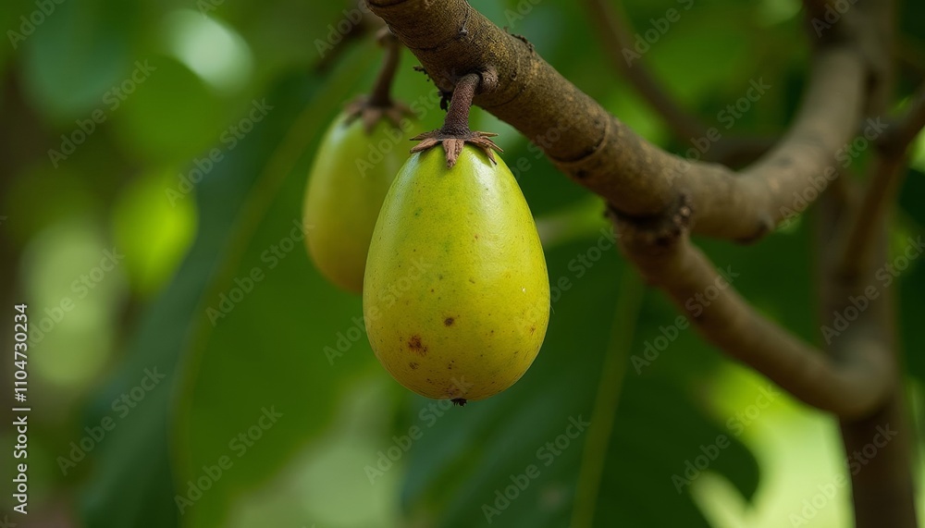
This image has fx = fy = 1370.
what is distance between the brown sepal @ column 456, row 143 and the green fruit @ column 455, row 278
A rough figure will do. Tell me briefly.
Roughly 2 inches.
What's the range from the camera to the green fruit @ column 455, row 278? A rough figure will do. Tell me briefly.
Roughly 17 inches.
distance from camera to the brown sepal @ column 456, row 143? A rough figure will do. Tell me briefly.
17 inches.
How much is the distance from pixel column 733, row 317 to pixel column 335, row 216? A rough figure will do. Tell me briefly.
approx 7 inches
Work out how far pixel column 710, row 146 is from the fruit stem @ column 386, row 70. A rough figure will do. Answer in a sentence.
That's roughly 9 inches.
the depth at pixel column 437, row 313? A rough figure will do. Answer in a sentence.
The camera is 17 inches from pixel column 437, row 313.
Identify whichever of pixel column 710, row 146 and the fruit stem @ column 386, row 70 lies farther from the camera. Answer in a sentence.
The more distant is pixel column 710, row 146.
